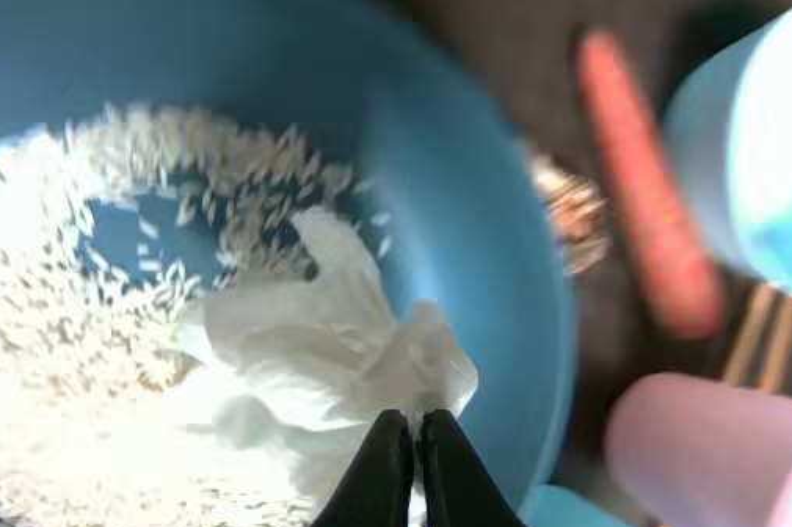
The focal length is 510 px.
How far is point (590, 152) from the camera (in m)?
0.213
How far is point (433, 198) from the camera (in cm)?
17.1
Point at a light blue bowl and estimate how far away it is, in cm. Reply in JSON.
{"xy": [261, 44], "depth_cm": 14.4}
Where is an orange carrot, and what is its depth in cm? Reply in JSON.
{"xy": [675, 267], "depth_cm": 20.6}
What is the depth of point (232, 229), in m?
0.161
